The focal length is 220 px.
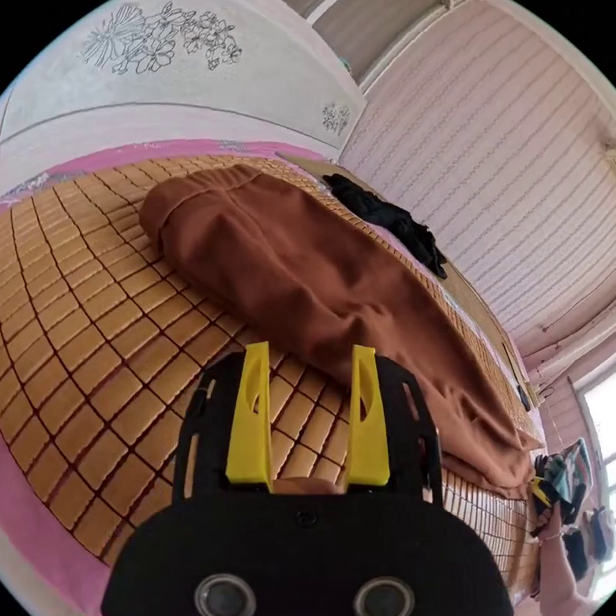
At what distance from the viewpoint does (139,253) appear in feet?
0.666

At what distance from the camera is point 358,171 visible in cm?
161.1

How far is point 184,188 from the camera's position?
200mm

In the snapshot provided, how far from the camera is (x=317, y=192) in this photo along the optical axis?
0.682m

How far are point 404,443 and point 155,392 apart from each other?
6.56 inches

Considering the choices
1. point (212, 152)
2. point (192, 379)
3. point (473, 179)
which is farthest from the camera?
point (473, 179)

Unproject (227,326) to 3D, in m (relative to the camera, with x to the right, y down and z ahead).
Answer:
(-0.079, 0.017, 0.209)

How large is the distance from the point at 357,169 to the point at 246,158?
1349 mm

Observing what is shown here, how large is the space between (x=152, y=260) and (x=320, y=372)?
221mm

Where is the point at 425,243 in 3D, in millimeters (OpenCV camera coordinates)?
(516, -301, 902)

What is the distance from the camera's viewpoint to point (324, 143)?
4.121 feet

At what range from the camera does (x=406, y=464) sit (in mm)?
56

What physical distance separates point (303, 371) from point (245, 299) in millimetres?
92

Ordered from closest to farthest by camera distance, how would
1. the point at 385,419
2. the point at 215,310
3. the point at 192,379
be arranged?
the point at 385,419
the point at 192,379
the point at 215,310

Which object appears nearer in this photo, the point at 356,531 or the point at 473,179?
the point at 356,531

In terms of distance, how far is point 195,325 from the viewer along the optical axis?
0.191 metres

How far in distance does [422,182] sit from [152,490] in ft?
6.583

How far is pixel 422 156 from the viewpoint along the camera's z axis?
134.8 centimetres

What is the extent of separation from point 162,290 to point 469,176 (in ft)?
6.500

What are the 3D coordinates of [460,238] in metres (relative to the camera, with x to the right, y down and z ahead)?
(1.227, -0.613, 1.535)

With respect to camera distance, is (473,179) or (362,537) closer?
(362,537)

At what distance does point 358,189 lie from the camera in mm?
820

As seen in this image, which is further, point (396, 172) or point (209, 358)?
point (396, 172)
